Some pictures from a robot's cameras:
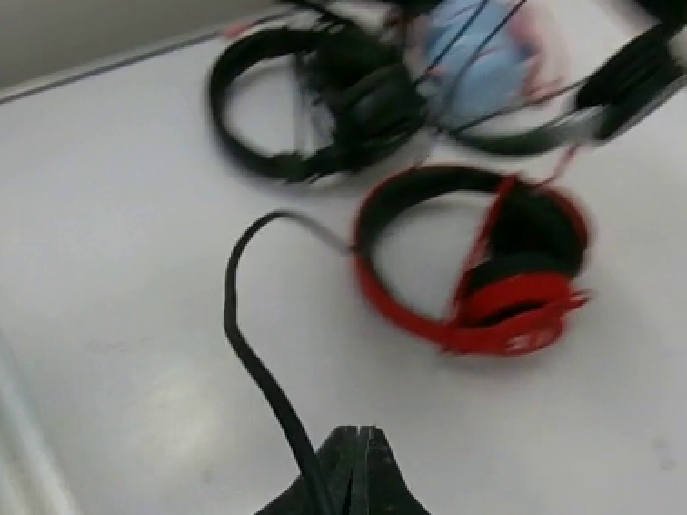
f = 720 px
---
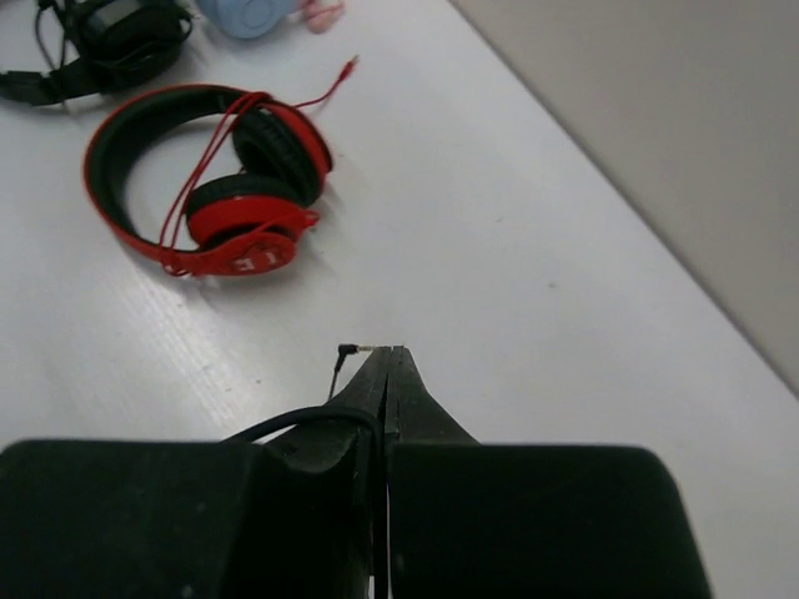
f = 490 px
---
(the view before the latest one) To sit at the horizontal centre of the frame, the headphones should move left.
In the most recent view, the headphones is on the left.
